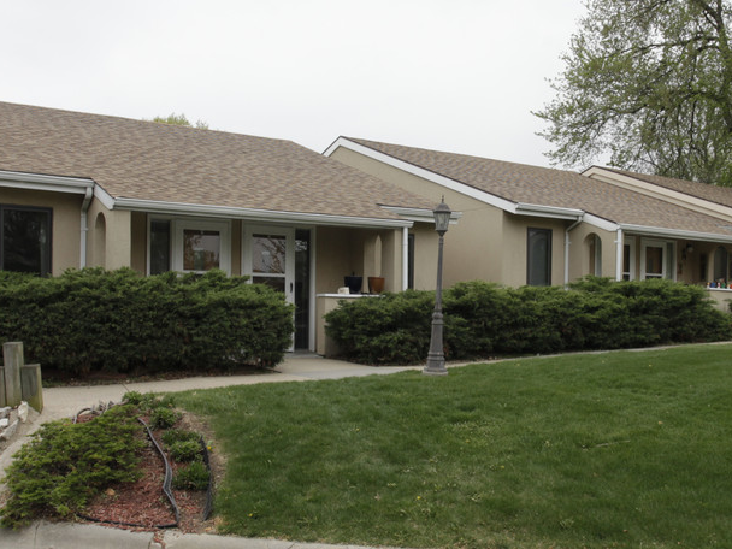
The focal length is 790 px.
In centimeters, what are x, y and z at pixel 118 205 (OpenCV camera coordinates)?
(-391, -110, 1264)

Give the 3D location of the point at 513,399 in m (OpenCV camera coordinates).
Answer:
(1.59, 1.34, 8.48)

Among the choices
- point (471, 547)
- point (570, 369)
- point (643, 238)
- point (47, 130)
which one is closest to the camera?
point (471, 547)

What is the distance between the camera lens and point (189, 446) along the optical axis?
22.6ft

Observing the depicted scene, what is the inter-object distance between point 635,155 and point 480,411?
29.3 m

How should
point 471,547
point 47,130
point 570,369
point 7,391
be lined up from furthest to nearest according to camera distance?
point 47,130
point 570,369
point 7,391
point 471,547

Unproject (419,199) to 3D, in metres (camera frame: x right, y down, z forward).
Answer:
(1.31, -1.83, 19.16)

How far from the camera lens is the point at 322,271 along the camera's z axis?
15720mm

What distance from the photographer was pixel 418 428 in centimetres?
747

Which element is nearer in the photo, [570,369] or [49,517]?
[49,517]

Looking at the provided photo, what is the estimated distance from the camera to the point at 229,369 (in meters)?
11.8

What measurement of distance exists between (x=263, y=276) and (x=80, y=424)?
775 cm

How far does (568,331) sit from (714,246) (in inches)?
416

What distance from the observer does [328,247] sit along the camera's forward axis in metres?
15.8

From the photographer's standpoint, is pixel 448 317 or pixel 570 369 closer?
pixel 570 369

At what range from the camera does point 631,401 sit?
835cm

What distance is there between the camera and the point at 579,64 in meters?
32.4

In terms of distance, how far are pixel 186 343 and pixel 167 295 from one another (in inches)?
29.0

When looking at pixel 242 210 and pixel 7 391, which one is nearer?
pixel 7 391

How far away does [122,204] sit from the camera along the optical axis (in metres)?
12.6

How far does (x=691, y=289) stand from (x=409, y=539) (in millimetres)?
13738

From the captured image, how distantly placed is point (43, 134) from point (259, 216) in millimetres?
5003

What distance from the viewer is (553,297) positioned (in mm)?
15032
